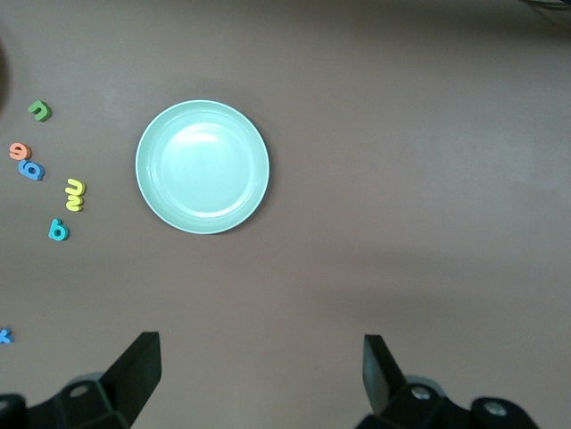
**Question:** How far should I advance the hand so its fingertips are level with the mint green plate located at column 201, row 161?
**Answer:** 38.5 cm

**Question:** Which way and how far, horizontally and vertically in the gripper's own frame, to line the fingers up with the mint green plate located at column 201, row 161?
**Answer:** 11.9 cm left, then 10.0 cm up

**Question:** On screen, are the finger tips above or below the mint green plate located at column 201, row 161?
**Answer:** below

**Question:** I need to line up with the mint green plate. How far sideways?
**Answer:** 11.9 cm left

